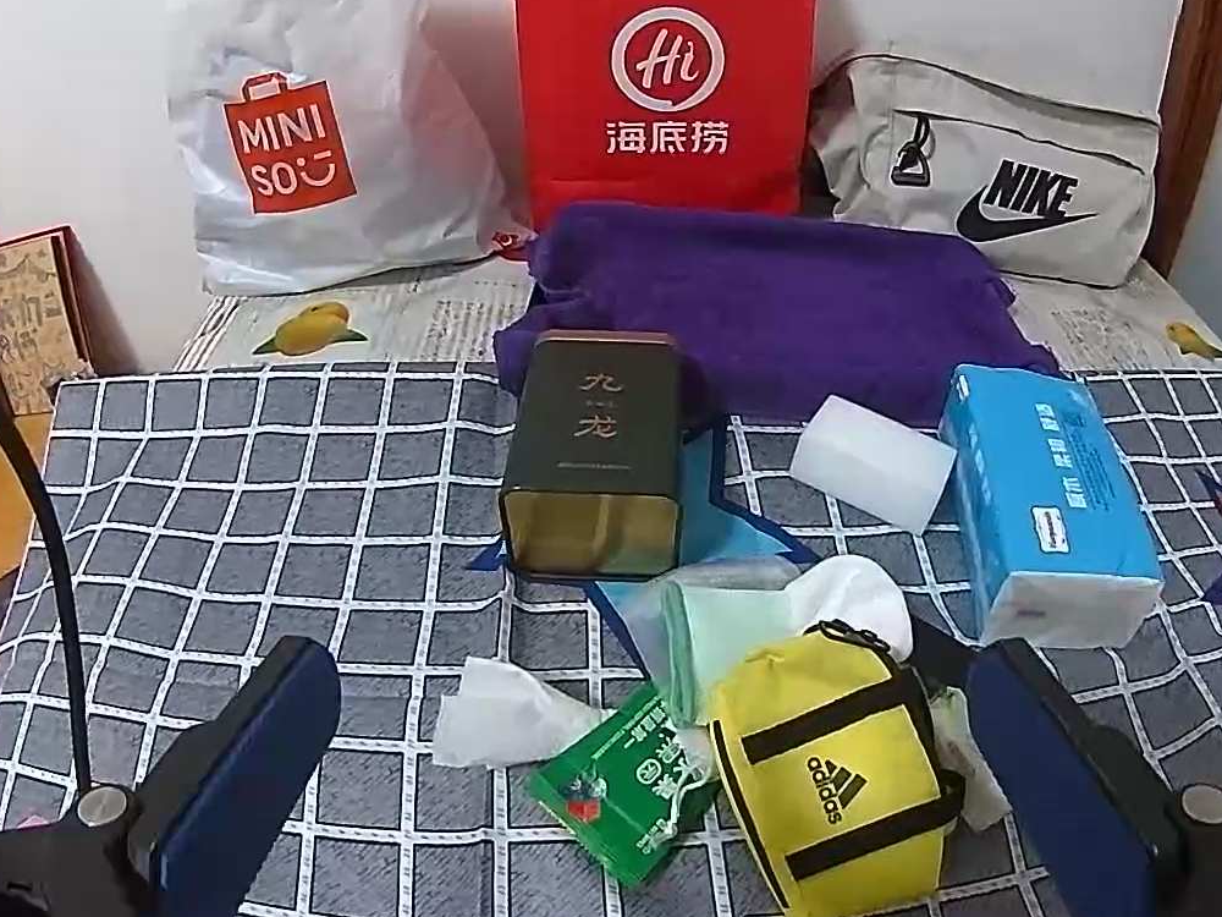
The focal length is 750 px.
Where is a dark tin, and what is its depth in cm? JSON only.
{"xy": [595, 456], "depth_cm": 33.3}
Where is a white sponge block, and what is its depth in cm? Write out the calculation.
Pixel: (870, 468)
Edges: (803, 430), (943, 496)
Span in the image = √((943 − 803)² + (496 − 430)²) = 155 px
Actual span ≈ 8.1 cm
Depth = focal length × actual span / span in the image = 750 × 8.1 / 155 = 39.2 cm
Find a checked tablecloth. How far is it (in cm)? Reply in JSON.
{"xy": [302, 511], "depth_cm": 37.9}
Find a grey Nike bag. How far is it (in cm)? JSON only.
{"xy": [998, 169], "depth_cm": 56.0}
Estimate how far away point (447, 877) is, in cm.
24.3
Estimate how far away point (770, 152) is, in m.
0.578
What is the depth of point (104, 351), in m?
0.750
